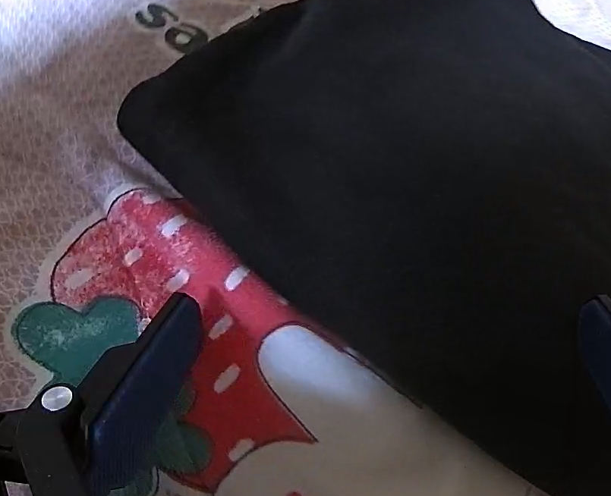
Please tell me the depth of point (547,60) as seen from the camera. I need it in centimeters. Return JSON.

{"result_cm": 19.5}

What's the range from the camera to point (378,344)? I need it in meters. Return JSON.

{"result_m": 0.113}

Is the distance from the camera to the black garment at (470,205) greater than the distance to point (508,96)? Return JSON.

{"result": false}

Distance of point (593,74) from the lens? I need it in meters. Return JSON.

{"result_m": 0.202}

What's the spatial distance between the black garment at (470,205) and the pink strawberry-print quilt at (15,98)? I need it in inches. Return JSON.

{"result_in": 6.4}

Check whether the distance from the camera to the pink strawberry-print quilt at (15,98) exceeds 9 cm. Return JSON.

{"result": true}

